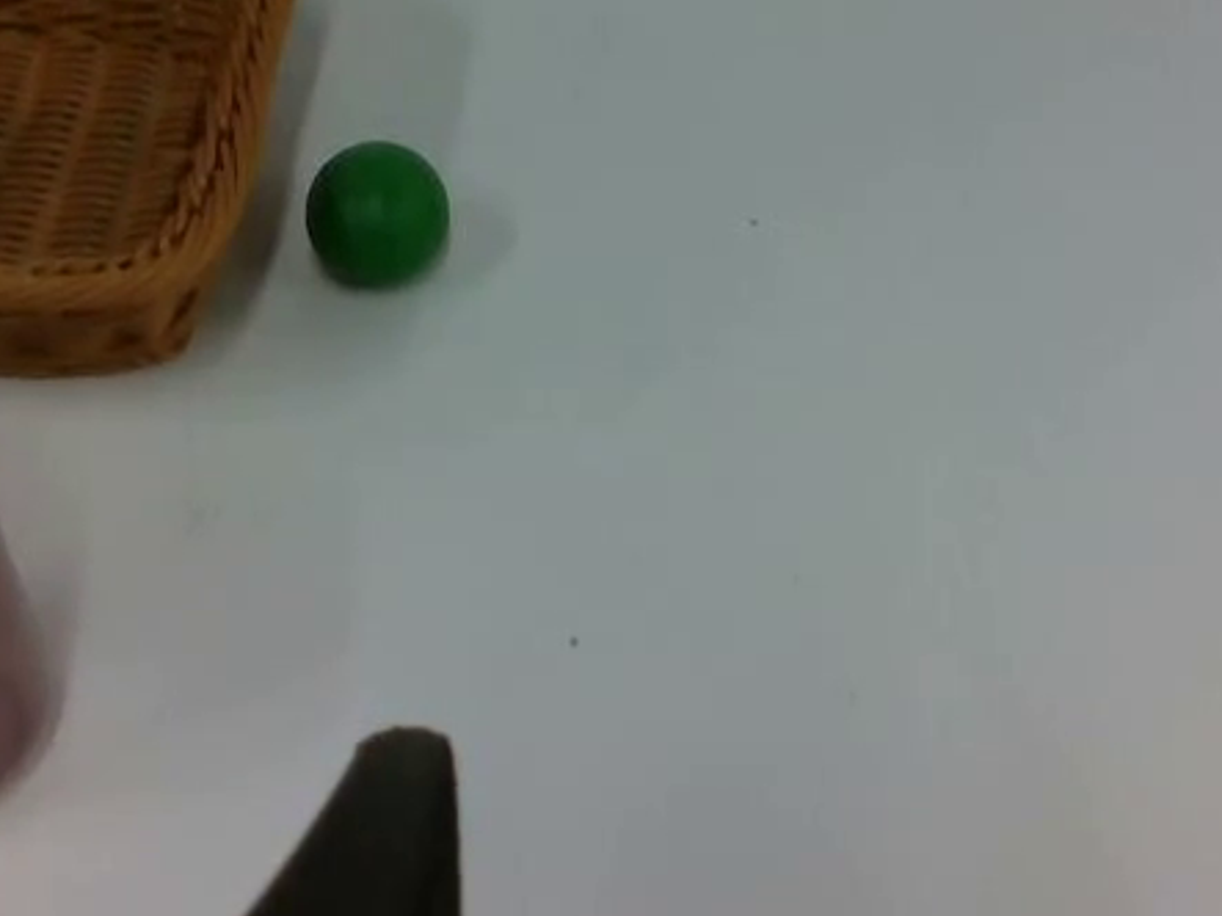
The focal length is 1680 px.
1. If this photo were mirrored side-to-side, on which side of centre would the green ball be: right or left?
right
2. Would the green ball sit on the right once the photo is rotated through 180 degrees?
yes
